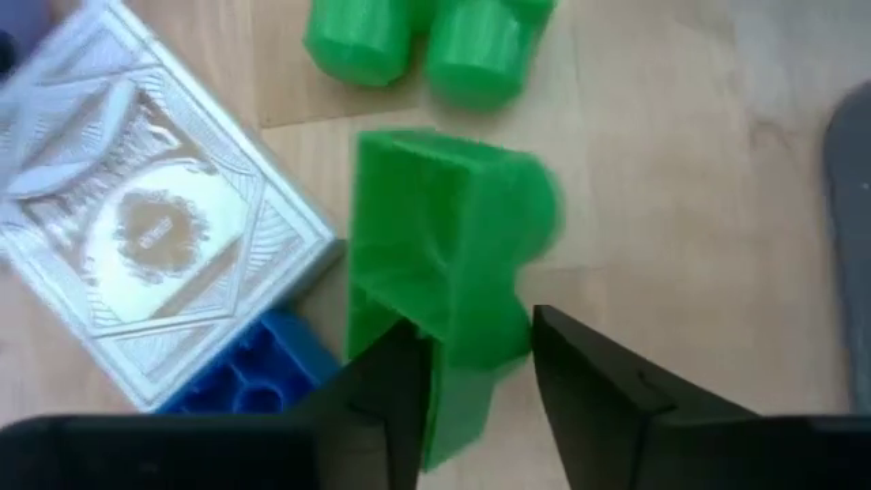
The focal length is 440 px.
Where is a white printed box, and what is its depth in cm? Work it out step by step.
Location: (165, 236)
Edge pixels: (16, 73), (243, 327)
Span in pixels = √((243 − 16)² + (327 − 73)²) = 341 px
Actual span ≈ 8.8 cm
Distance = focal length × actual span / span in pixels = 440 × 8.8 / 341 = 11.4 cm
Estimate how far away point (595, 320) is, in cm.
12.2
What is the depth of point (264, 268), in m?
0.11
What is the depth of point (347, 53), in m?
0.11
